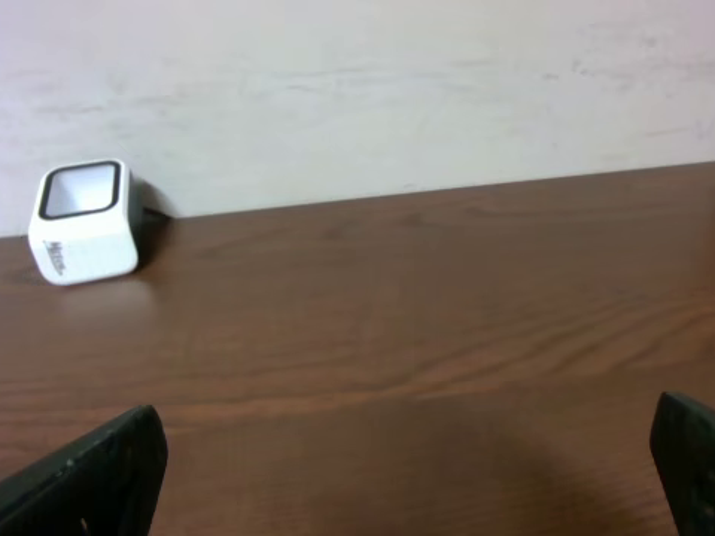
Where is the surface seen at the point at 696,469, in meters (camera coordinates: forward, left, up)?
(0.077, -0.058, -0.034)

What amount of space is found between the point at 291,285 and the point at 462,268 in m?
0.156

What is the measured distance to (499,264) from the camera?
436mm

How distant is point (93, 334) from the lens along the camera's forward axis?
419mm

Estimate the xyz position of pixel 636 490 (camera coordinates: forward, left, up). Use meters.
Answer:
(0.237, -0.144, -0.115)

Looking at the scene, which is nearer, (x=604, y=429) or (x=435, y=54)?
(x=604, y=429)

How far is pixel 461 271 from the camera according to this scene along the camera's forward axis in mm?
431

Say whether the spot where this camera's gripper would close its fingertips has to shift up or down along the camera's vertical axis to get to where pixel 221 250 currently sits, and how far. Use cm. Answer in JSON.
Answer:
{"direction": "up", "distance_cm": 5.2}

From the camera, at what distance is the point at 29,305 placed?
469 millimetres

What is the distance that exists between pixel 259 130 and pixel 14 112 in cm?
25.8

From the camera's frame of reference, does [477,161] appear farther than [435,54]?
Yes

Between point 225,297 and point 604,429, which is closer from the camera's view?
point 604,429

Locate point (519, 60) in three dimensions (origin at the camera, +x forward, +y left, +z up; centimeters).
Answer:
(52.2, -18.0, 23.2)

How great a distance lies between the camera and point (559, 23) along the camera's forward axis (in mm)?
504

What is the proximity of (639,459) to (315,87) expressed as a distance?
46.3cm

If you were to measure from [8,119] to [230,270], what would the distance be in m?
0.309

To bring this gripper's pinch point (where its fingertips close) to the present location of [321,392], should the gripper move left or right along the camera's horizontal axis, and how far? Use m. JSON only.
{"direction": "left", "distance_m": 0.032}

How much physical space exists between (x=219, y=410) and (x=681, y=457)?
0.293 m

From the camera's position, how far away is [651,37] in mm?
510

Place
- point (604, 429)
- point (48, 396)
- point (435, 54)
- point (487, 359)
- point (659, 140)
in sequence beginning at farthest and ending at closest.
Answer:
point (659, 140) > point (435, 54) > point (48, 396) > point (487, 359) > point (604, 429)

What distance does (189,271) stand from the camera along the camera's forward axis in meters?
0.489

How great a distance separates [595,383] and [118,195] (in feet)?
1.493

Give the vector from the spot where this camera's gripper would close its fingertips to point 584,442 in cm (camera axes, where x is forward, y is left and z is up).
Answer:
(17.1, -12.2, -6.6)

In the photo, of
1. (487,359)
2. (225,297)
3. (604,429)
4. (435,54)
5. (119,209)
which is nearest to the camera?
(604,429)

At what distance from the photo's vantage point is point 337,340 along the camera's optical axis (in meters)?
0.373

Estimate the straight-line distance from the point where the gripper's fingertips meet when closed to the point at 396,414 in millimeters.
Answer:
217

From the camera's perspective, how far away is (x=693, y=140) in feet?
1.867
